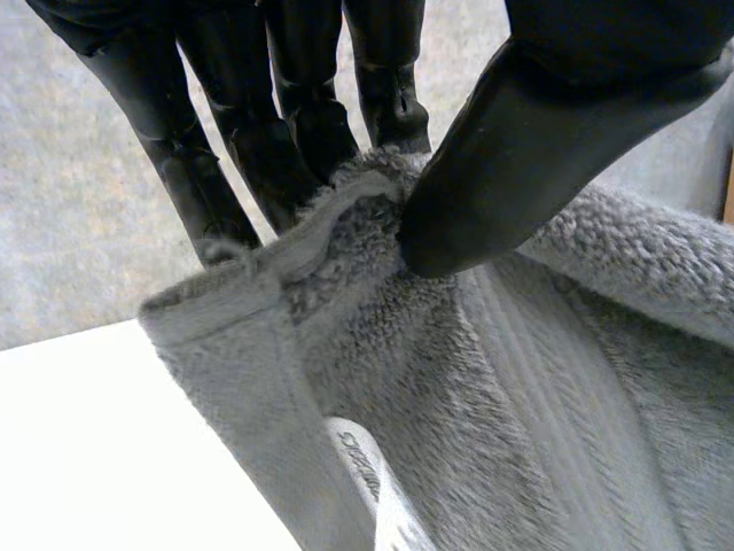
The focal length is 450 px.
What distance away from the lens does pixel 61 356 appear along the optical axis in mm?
581

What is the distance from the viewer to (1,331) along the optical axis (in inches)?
24.19

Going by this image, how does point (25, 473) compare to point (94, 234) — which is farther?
point (94, 234)

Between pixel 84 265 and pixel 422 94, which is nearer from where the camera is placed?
pixel 84 265

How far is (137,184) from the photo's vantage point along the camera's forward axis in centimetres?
64.3

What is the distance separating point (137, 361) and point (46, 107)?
351 mm

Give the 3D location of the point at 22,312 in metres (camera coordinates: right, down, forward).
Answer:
(-0.481, 0.047, 0.620)

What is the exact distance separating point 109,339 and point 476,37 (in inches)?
31.28

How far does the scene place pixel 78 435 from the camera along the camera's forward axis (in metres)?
0.41

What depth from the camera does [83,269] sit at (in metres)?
0.64

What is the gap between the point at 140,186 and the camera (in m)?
0.65

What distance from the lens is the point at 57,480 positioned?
35.5 centimetres

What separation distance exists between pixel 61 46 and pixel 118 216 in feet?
0.73

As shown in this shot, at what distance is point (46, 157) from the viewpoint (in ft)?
1.94

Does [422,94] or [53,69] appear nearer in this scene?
[53,69]

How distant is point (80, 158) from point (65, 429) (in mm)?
373

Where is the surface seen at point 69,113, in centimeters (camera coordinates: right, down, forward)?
(-39.5, -22.0, 59.0)

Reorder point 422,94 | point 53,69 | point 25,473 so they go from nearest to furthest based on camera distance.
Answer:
1. point 25,473
2. point 53,69
3. point 422,94

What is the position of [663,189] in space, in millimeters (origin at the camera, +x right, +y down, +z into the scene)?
(751, -227, 1134)

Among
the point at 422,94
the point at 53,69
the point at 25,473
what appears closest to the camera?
the point at 25,473

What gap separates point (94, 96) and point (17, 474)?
1.548 feet

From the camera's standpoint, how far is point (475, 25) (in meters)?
0.82

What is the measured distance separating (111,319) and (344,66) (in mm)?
537
